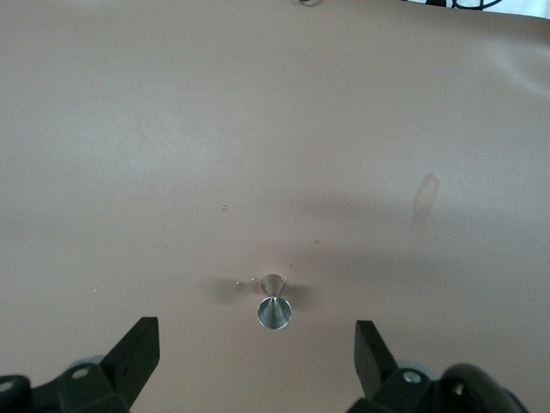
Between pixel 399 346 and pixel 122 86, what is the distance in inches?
25.66

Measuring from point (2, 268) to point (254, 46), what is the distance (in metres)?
0.561

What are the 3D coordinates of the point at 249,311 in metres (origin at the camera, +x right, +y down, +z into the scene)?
(-0.049, 0.178, 0.582)

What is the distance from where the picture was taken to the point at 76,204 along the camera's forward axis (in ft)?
1.803

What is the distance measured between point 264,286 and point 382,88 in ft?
1.268

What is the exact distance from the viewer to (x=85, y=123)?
0.536 m

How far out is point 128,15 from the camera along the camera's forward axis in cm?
52.1

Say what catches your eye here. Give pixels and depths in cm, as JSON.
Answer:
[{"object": "metal measure", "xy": [273, 312], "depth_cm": 47.7}]

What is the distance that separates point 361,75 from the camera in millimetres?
548

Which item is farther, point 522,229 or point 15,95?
point 522,229

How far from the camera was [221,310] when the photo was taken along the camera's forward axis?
1.903 ft

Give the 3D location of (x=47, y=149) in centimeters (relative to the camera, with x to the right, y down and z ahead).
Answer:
(-37.4, -9.9, 53.7)

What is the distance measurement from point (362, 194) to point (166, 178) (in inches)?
13.00

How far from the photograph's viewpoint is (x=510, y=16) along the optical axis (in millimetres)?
550

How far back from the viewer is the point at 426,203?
0.576 m

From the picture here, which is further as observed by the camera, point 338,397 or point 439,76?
point 338,397

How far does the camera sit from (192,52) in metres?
0.531
